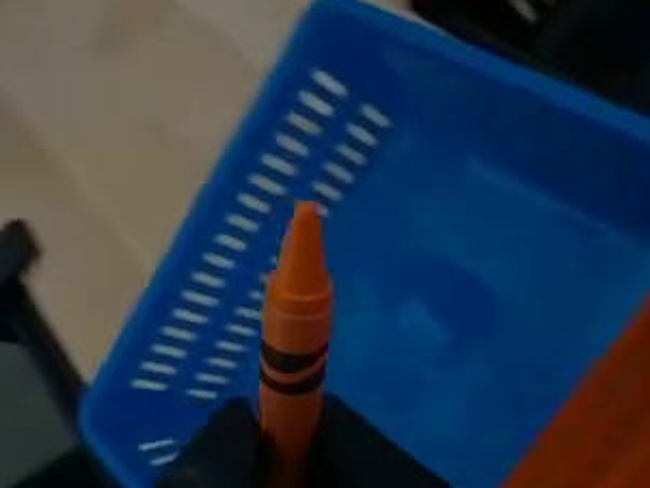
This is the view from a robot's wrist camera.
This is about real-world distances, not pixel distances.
Euclidean distance pixel x=607, y=193 to pixel x=299, y=3 = 14.3 cm
dist the orange crayon @ x=277, y=404 to pixel x=415, y=111 = 16.1 cm
